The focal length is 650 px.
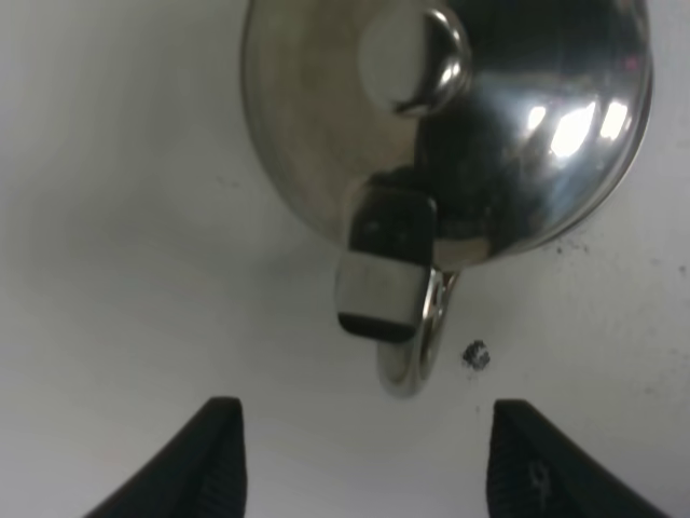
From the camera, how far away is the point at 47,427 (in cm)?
28.5

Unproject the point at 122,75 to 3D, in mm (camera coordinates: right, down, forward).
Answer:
(-87, -71, 250)

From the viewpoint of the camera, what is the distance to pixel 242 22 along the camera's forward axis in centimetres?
23.4

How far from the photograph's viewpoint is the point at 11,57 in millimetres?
264

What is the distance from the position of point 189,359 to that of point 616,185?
167 mm

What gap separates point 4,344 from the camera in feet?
0.933

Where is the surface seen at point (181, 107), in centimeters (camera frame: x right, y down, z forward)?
(-6.3, -5.8, 24.5)

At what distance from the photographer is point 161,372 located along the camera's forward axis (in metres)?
0.263

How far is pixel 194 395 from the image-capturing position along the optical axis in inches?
10.25

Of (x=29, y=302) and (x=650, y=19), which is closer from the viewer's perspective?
(x=650, y=19)

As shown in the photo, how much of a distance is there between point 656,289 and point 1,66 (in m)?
0.258

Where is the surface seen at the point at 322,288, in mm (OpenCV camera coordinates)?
(-10, 10, 237)

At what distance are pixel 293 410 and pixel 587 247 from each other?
0.397 feet

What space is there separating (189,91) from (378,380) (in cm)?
12.7

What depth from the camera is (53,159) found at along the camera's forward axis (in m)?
0.265

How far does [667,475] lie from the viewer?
208mm

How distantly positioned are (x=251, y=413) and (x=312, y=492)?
38 millimetres

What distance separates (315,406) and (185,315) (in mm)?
62

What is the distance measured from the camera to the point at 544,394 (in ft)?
0.710
